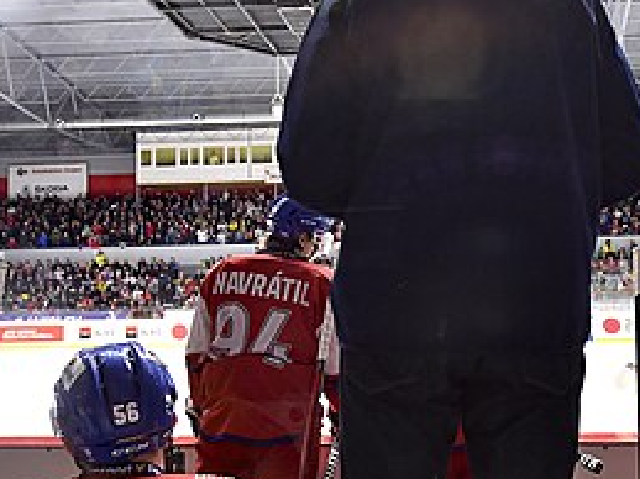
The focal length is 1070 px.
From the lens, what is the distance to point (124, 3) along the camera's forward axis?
33.7 feet

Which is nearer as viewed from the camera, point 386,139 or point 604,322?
point 386,139

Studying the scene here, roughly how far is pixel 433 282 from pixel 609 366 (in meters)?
1.66

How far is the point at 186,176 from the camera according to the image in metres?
4.83

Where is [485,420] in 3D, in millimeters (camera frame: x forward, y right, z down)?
(1184, 185, 203)

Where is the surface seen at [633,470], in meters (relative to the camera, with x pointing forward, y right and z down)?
(2.79, 0.84, 0.62)

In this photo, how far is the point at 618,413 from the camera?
9.28 ft

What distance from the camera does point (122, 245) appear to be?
525 centimetres

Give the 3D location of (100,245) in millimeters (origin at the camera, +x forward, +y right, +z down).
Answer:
(5038, -991, 26)

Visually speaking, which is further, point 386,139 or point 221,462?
point 221,462

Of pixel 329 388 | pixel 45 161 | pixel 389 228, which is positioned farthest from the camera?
pixel 45 161

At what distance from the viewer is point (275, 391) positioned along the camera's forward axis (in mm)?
2994

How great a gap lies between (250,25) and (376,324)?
390 cm

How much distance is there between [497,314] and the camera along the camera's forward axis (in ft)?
3.74

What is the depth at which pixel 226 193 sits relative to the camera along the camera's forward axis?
440 cm

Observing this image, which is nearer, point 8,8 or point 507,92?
point 507,92

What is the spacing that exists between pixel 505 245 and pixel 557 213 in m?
0.07

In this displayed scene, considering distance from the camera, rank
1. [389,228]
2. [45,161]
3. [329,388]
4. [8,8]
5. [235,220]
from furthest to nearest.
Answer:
[8,8]
[45,161]
[235,220]
[329,388]
[389,228]

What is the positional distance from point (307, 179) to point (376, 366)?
223mm

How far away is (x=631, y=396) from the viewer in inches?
111

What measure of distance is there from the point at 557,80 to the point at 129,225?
4112 mm

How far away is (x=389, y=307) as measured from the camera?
1159mm

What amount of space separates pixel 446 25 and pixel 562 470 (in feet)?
1.71
